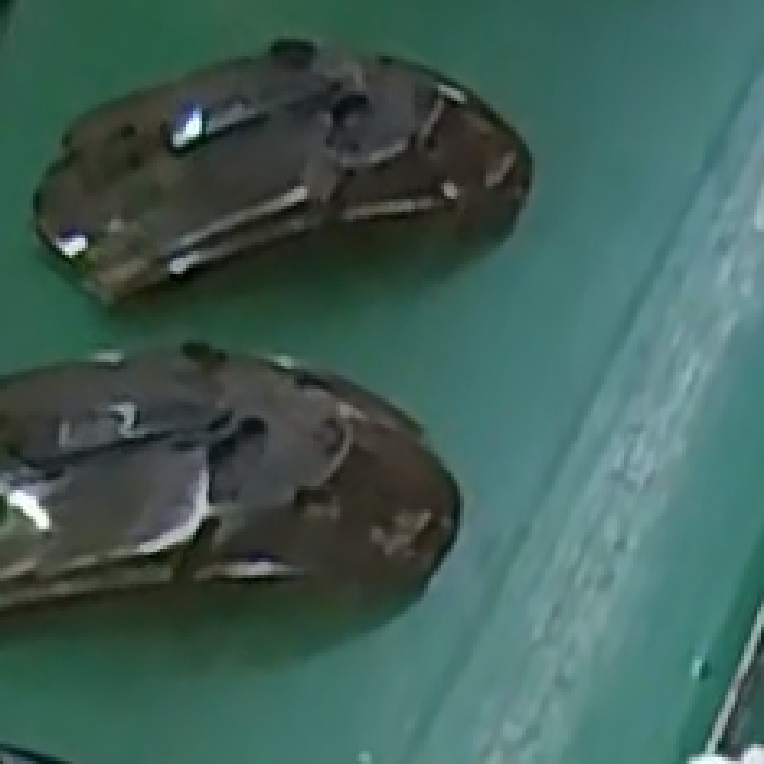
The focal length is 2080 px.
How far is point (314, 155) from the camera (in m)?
0.46
